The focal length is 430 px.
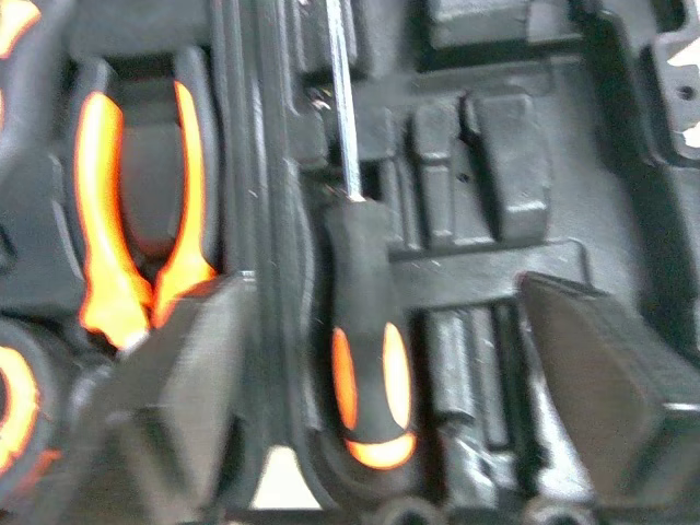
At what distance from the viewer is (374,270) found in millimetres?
118

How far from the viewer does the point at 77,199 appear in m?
0.134

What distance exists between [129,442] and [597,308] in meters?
0.090

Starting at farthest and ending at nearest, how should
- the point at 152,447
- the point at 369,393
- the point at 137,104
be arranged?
the point at 137,104 > the point at 369,393 > the point at 152,447

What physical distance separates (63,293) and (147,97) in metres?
0.070

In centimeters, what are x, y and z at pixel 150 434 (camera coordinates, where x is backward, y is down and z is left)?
(-6.2, 2.5, 2.9)

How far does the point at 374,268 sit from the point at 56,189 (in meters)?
0.105

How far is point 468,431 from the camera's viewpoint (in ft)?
0.391

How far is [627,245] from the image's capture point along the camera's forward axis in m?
0.130

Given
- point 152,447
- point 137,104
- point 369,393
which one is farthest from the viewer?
point 137,104

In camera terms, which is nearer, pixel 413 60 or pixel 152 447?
pixel 152 447

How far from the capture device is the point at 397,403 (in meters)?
0.118

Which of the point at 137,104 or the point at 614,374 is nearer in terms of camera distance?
the point at 614,374

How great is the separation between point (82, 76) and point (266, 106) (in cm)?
6.5

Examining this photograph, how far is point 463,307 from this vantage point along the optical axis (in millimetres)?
122

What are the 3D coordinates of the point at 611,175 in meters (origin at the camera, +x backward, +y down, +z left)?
(-0.134, -0.028, -0.083)

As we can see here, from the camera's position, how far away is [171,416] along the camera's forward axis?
0.063 meters

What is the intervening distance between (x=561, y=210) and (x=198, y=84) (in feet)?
0.387

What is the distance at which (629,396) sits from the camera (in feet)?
0.213

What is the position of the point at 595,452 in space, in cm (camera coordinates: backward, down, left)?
(-7.9, 3.5, -4.6)

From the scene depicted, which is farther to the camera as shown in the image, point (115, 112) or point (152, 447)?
point (115, 112)

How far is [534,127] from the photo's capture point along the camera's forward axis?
0.129m

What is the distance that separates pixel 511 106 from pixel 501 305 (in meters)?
0.059
